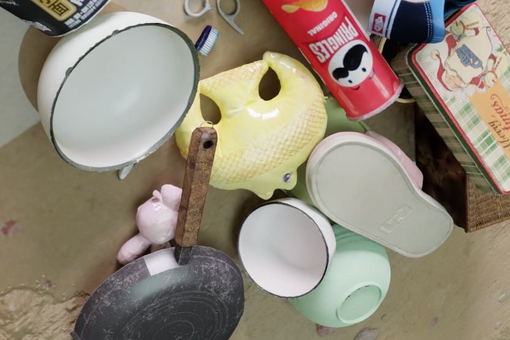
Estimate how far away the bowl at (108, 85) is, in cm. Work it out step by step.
Edges: (120, 12), (120, 179)
Physical span parallel to the image plane ≈ 15.2 cm
Span in pixels = 179 - 12 = 167 px
Focal length ≈ 560 px
Depth = focal length × physical span / span in pixels = 560 × 15.2 / 167 = 51.0 cm
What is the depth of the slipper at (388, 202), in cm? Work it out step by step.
Edges: (310, 154), (453, 229)
Physical span parallel to the image plane ≈ 19.7 cm
Span in pixels = √((453 - 310)² + (229 - 154)²) = 161 px
Depth = focal length × physical span / span in pixels = 560 × 19.7 / 161 = 68.5 cm
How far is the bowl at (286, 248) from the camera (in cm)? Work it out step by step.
Edges: (287, 197), (287, 298)
Physical span parallel to the image plane ≈ 12.1 cm
Span in pixels = 298 - 197 = 101 px
Depth = focal length × physical span / span in pixels = 560 × 12.1 / 101 = 67.1 cm
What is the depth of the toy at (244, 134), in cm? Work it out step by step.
Edges: (175, 132), (325, 132)
Physical span parallel to the image plane ≈ 16.3 cm
Span in pixels = 325 - 175 = 150 px
Depth = focal length × physical span / span in pixels = 560 × 16.3 / 150 = 60.9 cm
